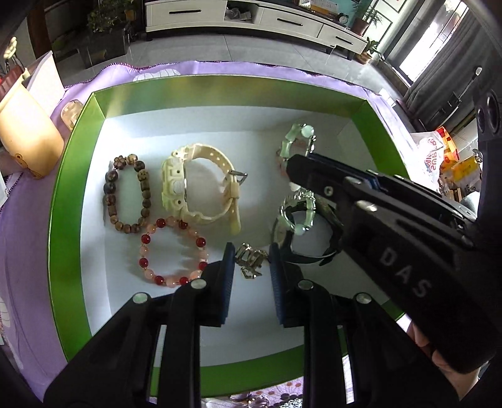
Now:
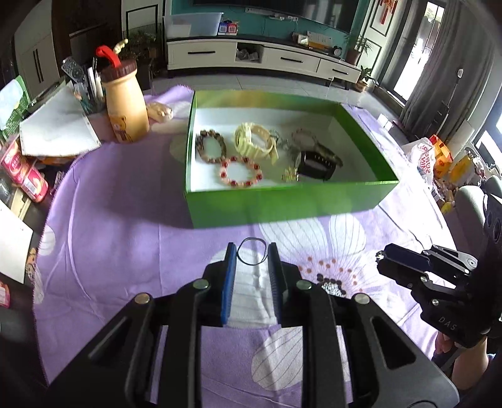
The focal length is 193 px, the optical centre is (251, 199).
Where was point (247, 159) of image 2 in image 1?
[184, 225]
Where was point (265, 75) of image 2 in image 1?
[258, 36]
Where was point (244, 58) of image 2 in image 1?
[235, 17]
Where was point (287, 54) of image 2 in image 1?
[286, 16]
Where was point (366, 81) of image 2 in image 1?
[371, 53]
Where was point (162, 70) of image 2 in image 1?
[140, 32]
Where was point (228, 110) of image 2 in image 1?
[158, 114]
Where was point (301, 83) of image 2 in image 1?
[299, 48]
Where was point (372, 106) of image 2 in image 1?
[374, 79]
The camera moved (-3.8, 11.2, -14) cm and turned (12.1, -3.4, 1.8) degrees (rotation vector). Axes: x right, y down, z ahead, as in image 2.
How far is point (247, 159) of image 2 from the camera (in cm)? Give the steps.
Same point in image 1: (184, 225)
Lens distortion: small
Without the rotation = (184, 225) rotated by (-12.1, 3.4, -1.8) degrees = (195, 269)
Disparity in y = 269 - 159 = 110 px
Pixels from centre = 269 - 199 = 70 px
Depth = (focal length * move down - pixels from centre * move ahead) / disparity = (193 * 11.2 - 70 * (-14)) / 110 = (2161.6 - (-980)) / 110 = 3141.6 / 110 = 28.6 cm
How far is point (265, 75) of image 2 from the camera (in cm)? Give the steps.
Same point in image 1: (258, 36)
Lens distortion: too large to triangulate
Depth by eye: about 160.0 cm
